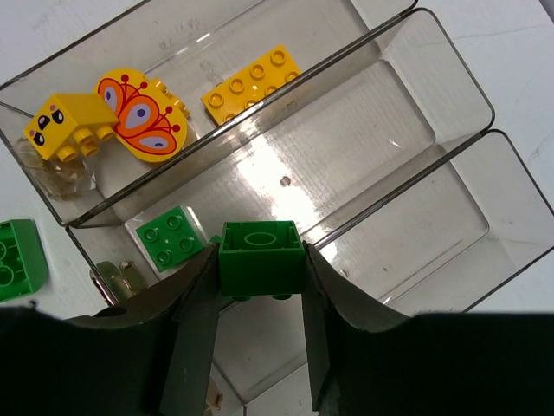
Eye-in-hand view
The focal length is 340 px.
Moving rightward in the image from the small green brick located at (170, 238), is the gripper heading away from or toward the square green brick located at (262, 253)?
toward

A guess about which side of the small green brick located at (170, 238) the square green brick located at (262, 253) is on turned out correct. Which side was guessed, left or right?
right

